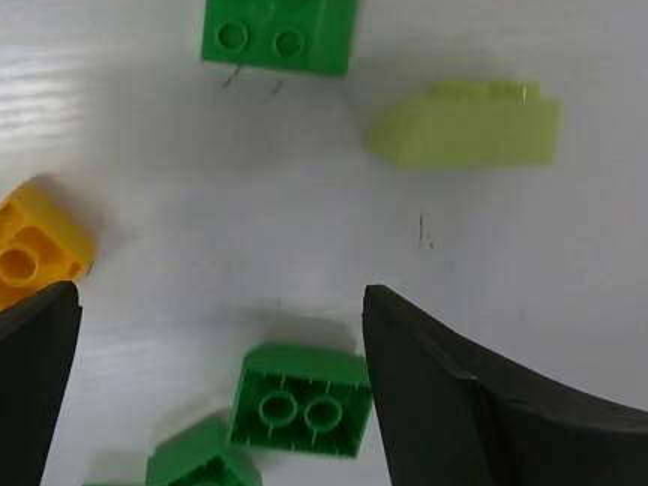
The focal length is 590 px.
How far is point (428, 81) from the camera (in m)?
0.192
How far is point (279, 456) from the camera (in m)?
0.230
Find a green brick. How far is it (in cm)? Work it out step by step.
Position in the image: (303, 401)
Edge pixels: (296, 452), (310, 346)
Size in the image = √((310 − 296)² + (452 − 346)²) = 107 px
Actual size ≈ 3.6 cm
Distance from the camera = focal length × actual size / size in the image = 590 × 3.6 / 107 = 19.9 cm
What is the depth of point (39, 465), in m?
0.123
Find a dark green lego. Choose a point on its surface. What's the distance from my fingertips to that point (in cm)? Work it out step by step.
Where the fingertips would meet: at (218, 296), depth ≈ 14.9 cm
Dark green lego: at (279, 8), depth ≈ 16.3 cm
Forward = object depth − fingertip depth = 16.3 − 14.9 = 1.4 cm
Right of the fingertips ≈ 1.6 cm
Down from the fingertips ≈ -7.8 cm
Distance = √(forward² + right² + down²) = √(1.4² + 1.6² + (-7.8)²) = 8.1 cm
